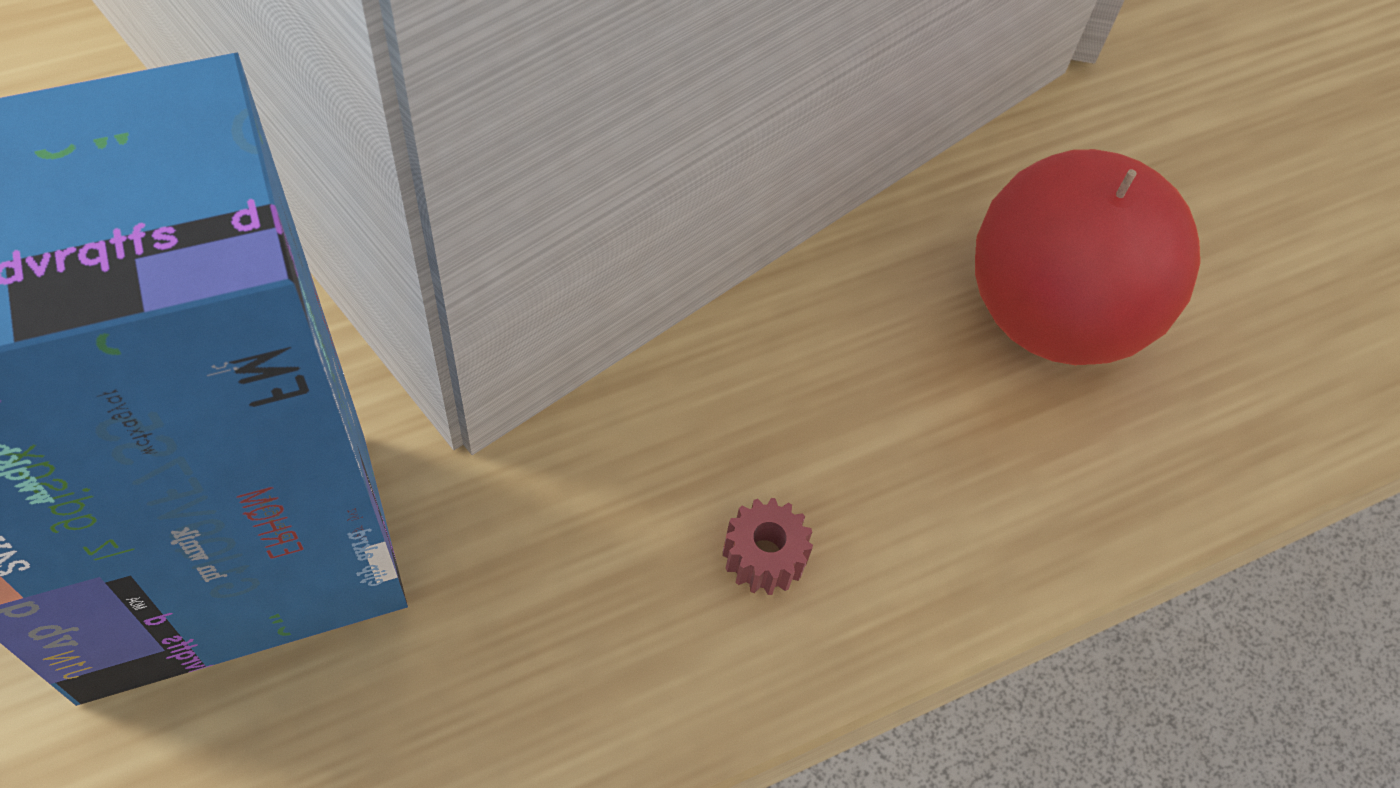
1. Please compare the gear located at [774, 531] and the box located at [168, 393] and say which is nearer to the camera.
The box
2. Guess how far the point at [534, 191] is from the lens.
Approx. 31.3cm
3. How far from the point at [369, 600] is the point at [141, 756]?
Approx. 7.1cm
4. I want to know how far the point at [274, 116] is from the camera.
Approx. 34.5cm
